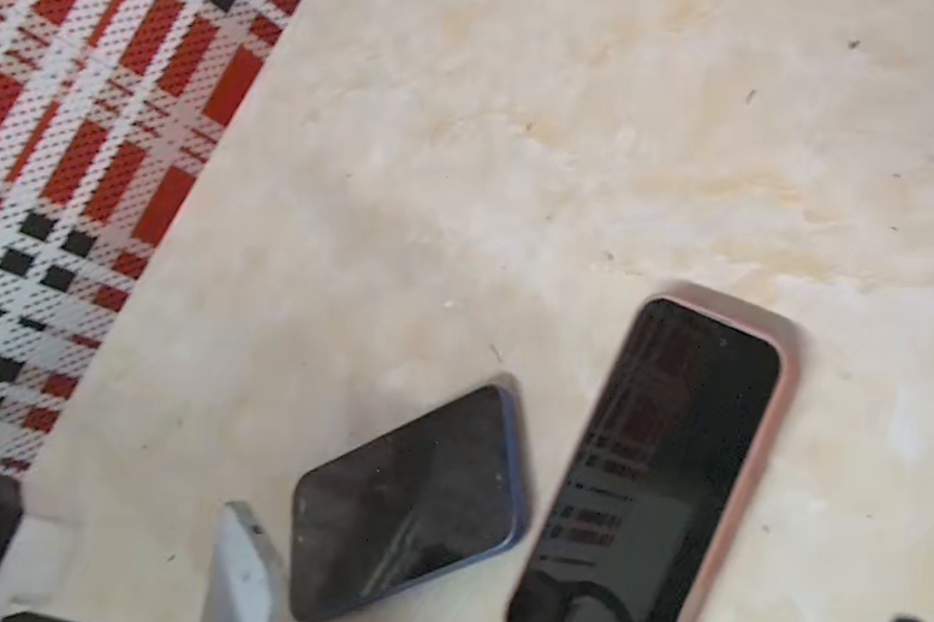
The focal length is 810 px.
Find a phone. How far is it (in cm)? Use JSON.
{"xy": [644, 509], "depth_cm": 31.6}
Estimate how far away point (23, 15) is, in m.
0.599
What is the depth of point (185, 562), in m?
0.476
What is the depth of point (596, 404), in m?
0.345
